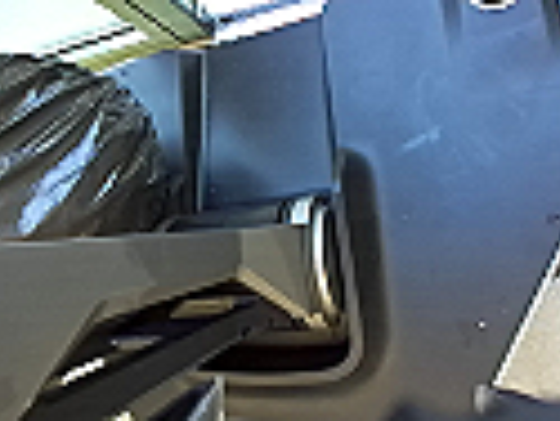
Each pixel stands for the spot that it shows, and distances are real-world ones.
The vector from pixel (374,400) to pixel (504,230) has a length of 19.6 centimeters.
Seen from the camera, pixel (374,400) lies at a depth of 37.3 centimeters.
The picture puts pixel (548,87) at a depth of 35.5 centimeters.
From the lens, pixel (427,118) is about 39.2 centimeters away.
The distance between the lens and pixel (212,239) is 23.7 centimeters.
